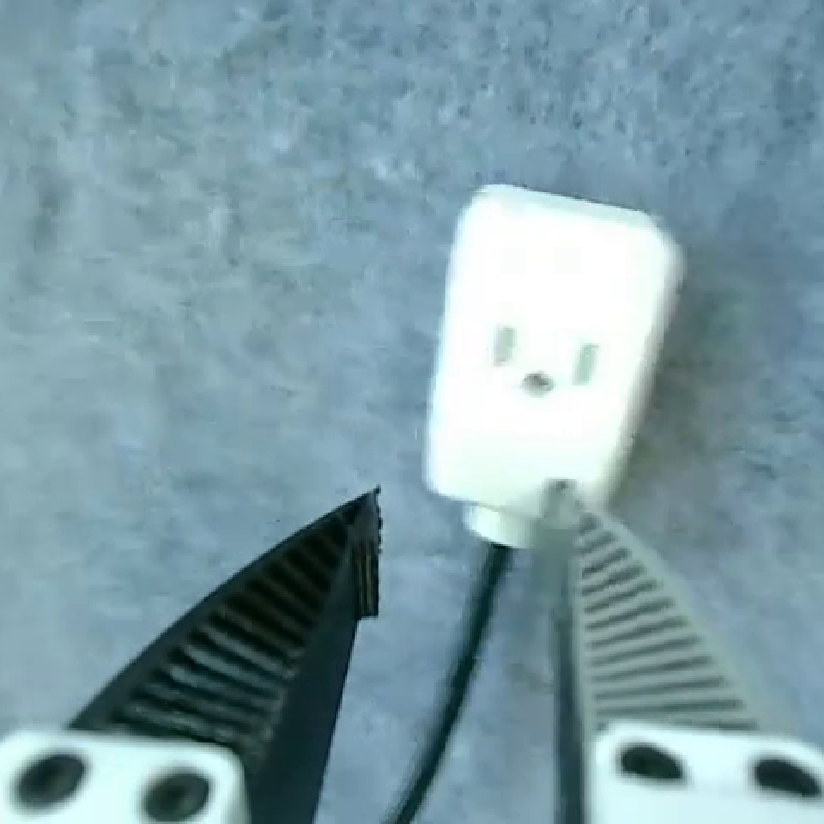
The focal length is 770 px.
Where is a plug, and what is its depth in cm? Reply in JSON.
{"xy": [560, 301], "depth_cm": 11.3}
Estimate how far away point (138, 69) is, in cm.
13.2
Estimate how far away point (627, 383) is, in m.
0.12
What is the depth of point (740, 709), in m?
0.08
